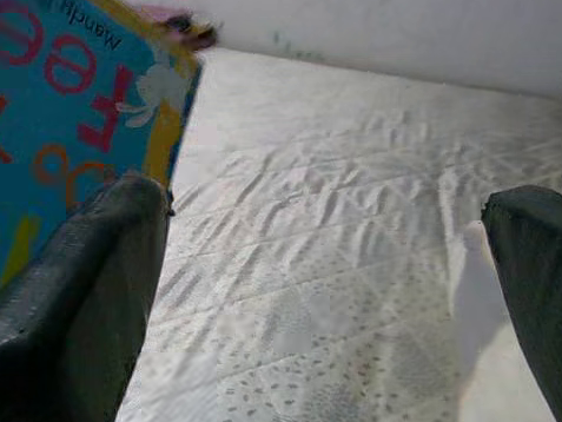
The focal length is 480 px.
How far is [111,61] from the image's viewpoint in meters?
0.23

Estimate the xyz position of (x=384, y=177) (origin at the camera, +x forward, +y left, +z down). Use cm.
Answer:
(87.6, -19.0, -6.2)

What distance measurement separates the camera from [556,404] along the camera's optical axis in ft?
0.26

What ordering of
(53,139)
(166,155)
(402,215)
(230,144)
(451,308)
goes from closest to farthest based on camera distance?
(53,139) < (166,155) < (451,308) < (402,215) < (230,144)

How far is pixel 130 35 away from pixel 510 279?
21.5cm

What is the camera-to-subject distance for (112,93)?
0.23 meters

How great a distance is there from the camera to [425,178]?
879 mm

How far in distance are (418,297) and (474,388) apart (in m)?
0.22

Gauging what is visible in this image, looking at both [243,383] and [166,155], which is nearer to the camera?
[166,155]

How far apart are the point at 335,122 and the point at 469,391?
738 millimetres

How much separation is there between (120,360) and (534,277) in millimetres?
70

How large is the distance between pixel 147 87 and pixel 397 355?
43.3 centimetres

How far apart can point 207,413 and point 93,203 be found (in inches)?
17.75

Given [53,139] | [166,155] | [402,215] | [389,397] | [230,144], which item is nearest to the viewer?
[53,139]

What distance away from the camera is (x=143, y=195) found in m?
0.09

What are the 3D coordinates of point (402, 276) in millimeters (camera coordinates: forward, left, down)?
(663, -166, 89)

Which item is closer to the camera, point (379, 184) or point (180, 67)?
point (180, 67)

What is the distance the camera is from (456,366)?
1.798 ft

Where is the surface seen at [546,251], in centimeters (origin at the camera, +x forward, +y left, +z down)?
(7.8, -4.3, 0.7)

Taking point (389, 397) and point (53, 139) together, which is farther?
point (389, 397)

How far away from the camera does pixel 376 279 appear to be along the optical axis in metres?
0.65

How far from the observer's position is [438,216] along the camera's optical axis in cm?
78.4

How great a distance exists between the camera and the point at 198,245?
0.69m
